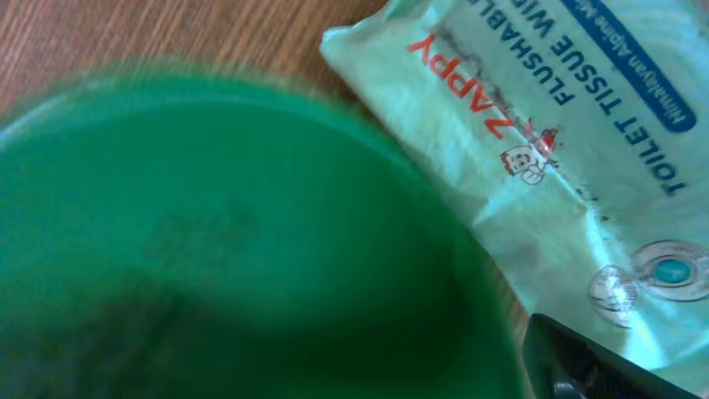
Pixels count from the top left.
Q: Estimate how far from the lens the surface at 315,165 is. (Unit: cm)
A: Along the camera's viewing axis, the surface at 315,165 is 11.8cm out.
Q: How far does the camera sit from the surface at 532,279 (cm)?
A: From where the picture was taken, the surface at 532,279 is about 10.7cm away.
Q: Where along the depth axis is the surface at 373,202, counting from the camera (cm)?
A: The surface at 373,202 is at a depth of 11.8cm.
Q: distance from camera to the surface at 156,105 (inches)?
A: From the lens, the surface at 156,105 is about 4.7in away.
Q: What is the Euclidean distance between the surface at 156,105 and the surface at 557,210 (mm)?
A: The surface at 557,210 lies at a distance from the surface at 156,105 of about 130mm.
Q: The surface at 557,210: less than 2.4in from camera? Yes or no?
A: No.
